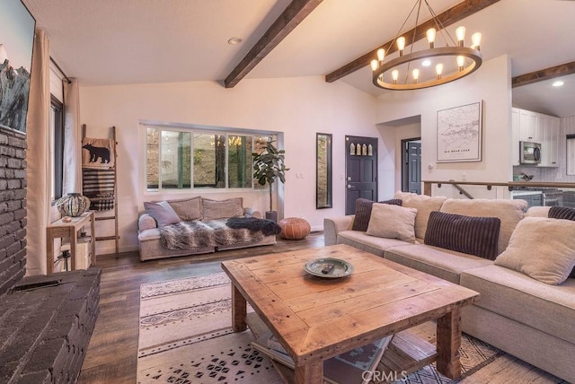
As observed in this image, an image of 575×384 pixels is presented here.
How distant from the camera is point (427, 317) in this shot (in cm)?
137

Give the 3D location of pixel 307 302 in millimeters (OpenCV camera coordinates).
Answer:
(104, 569, 1462)

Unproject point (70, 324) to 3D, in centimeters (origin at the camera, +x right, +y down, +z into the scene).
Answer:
(-113, 69, 148)

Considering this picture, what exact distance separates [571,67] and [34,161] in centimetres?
645

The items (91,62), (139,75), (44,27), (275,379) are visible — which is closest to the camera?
(275,379)

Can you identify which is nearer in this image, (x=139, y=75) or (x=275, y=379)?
(x=275, y=379)

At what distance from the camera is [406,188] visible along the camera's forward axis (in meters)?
6.80

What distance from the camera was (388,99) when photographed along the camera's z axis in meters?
6.12

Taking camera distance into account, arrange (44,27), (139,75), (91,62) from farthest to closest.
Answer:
(139,75)
(91,62)
(44,27)

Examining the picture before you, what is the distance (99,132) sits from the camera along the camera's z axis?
407 centimetres

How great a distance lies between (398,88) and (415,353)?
246cm

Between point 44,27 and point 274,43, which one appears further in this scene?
point 274,43

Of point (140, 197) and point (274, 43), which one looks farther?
point (140, 197)

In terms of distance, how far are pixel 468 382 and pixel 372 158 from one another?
5297 mm

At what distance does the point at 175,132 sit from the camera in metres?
4.87

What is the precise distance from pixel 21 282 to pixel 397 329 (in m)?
2.47

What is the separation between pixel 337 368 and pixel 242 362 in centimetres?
64

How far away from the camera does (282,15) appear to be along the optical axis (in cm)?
281

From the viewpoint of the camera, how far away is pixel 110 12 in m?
2.23

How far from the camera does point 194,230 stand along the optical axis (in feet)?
13.1

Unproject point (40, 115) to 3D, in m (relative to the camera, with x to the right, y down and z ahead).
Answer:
(-1.98, -0.62, 2.28)

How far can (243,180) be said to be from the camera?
5.49 metres

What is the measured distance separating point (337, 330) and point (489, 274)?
135 centimetres
